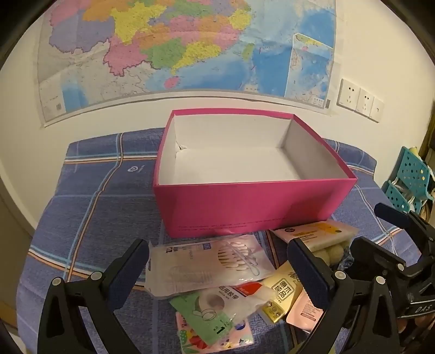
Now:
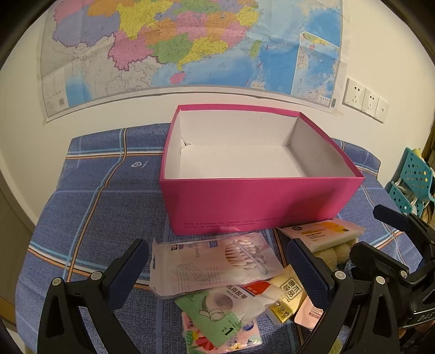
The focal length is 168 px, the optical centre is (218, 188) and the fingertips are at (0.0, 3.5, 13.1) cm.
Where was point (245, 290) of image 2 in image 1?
[237, 290]
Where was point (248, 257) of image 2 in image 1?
[240, 259]
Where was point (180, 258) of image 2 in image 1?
[174, 260]
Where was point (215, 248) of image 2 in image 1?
[208, 250]
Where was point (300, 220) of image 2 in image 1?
[294, 222]
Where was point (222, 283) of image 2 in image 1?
[215, 284]
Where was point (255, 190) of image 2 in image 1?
[246, 193]
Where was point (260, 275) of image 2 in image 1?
[252, 276]
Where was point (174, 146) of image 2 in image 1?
[169, 150]
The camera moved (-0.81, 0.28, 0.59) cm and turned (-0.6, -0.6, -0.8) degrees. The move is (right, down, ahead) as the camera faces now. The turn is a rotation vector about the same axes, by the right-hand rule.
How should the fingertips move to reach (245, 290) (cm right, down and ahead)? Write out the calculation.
Same point in image 1: (237, 290)
Lens distortion: too large to triangulate
Depth ≈ 15.2 cm
Right of the camera ≈ 2.9 cm
Down from the camera ≈ 10.6 cm
From the fingertips = (right, down, depth) − fingertips = (2.9, 10.6, 15.2) − (0.0, 3.5, 13.1) = (2.9, 7.1, 2.1) cm
Between the fingers? no
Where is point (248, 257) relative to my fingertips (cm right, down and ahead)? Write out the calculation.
Same point in image 1: (240, 259)
Lens distortion: small
Without the rotation = (240, 259) rotated by (0.6, 0.6, 0.8) degrees = (241, 257)
Parallax in x = 241 − 248 = -7 px, too small to triangulate
Depth ≈ 19.0 cm
Right of the camera ≈ 3.7 cm
Down from the camera ≈ 8.4 cm
From the fingertips = (right, down, depth) − fingertips = (3.7, 8.4, 19.0) − (0.0, 3.5, 13.1) = (3.7, 4.9, 5.9) cm
Between the fingers? no
